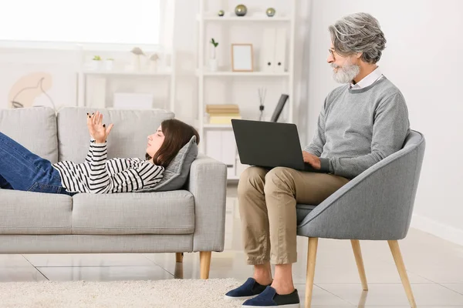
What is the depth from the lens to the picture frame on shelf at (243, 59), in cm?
1023.5
